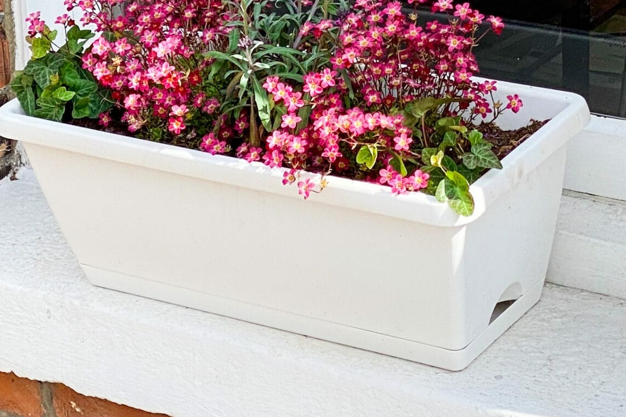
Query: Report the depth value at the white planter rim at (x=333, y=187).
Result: 4.3 ft.
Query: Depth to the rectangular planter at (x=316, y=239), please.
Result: 4.5 ft.
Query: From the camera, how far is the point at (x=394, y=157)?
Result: 4.4 ft.
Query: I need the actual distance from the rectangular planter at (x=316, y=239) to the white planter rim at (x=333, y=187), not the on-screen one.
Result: 0.2 ft.
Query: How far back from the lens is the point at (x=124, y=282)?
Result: 4.9 ft.
